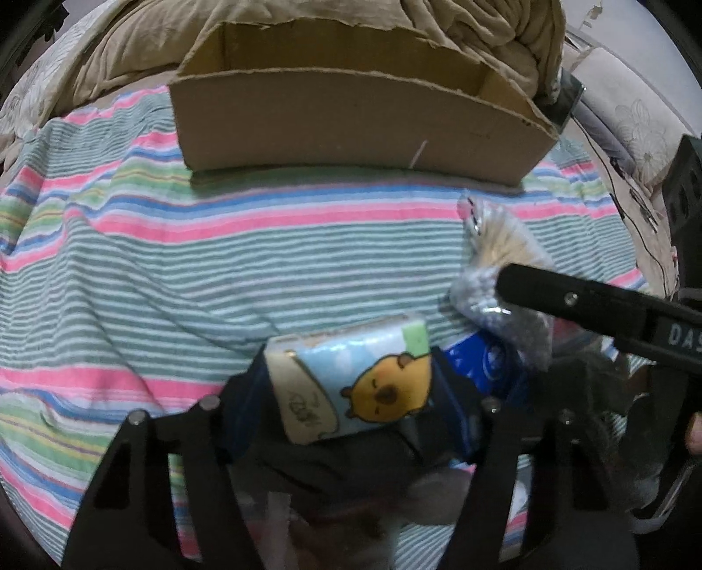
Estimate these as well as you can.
- the open cardboard box at 351,127 distance to camera: 0.126 m.
- swab bag position in the image: 496,258
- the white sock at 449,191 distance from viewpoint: Not in view.
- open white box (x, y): Not found.
- depth to the tissue pack: 0.093 m.
